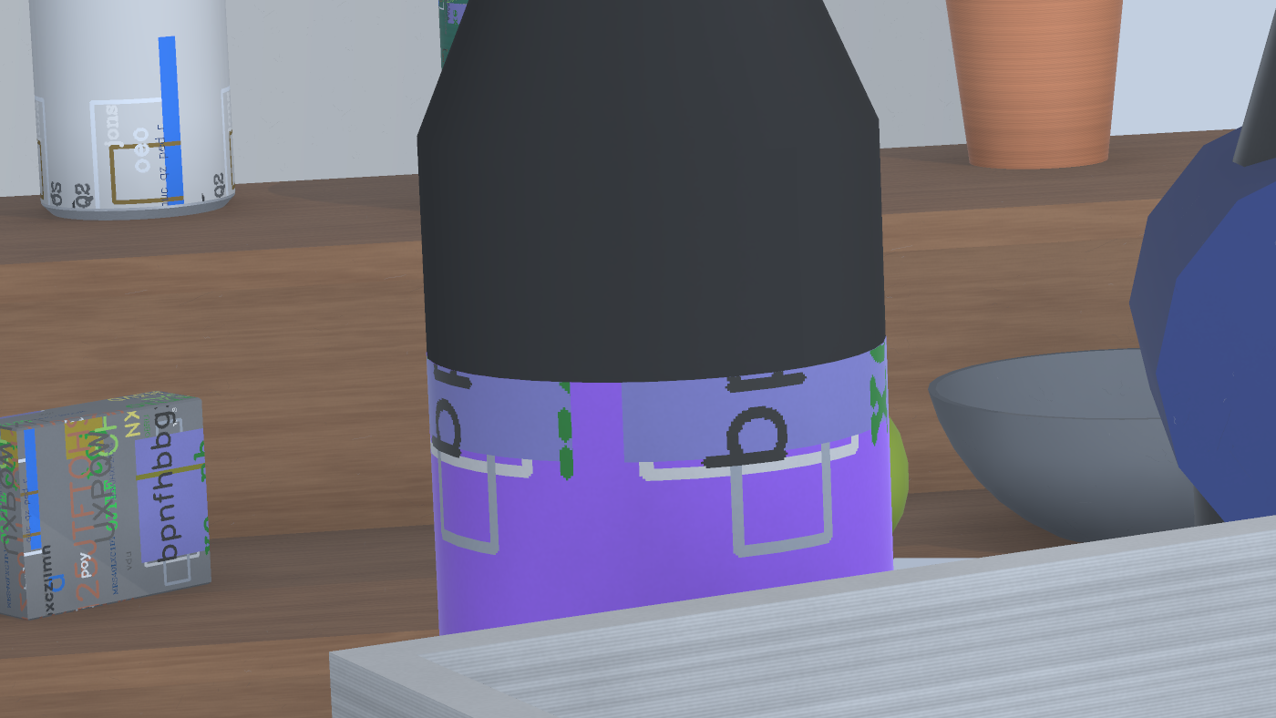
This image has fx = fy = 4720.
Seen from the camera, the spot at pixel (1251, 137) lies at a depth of 110.5 cm.
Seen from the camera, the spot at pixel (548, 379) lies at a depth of 74.7 cm.
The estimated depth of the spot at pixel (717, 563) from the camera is 74.8 cm.
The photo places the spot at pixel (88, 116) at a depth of 176.5 cm.
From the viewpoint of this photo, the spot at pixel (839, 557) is 76.0 cm away.
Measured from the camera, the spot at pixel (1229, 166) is 111.7 cm away.
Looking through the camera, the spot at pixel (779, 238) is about 74.5 cm away.
